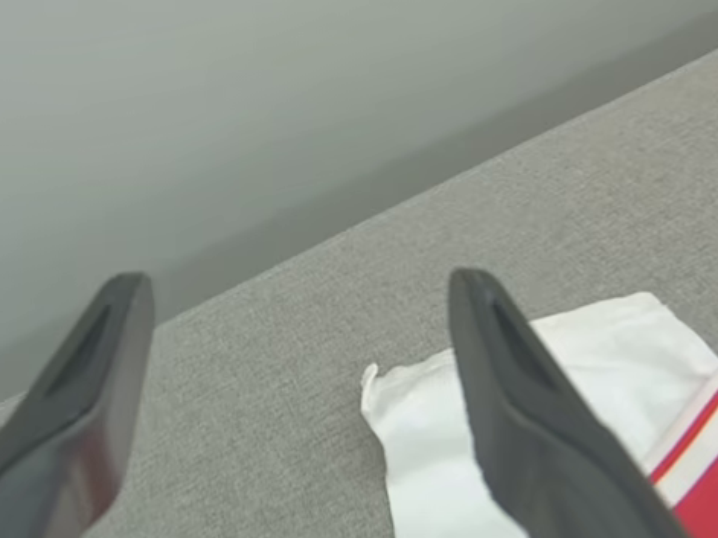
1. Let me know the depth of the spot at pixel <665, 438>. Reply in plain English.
0.264 m or so.
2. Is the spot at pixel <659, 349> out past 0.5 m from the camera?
No
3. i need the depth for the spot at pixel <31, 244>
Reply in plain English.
The camera is 0.495 m from the spot at pixel <31, 244>.
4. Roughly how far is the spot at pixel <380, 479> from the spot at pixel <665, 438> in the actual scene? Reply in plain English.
Close to 0.097 m.
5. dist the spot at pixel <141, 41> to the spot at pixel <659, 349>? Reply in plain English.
Roughly 0.317 m.
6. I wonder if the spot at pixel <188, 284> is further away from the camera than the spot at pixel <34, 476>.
Yes
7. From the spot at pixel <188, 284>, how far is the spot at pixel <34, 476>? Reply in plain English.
Straight line: 0.530 m.
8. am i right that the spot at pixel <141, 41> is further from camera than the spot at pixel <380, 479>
Yes
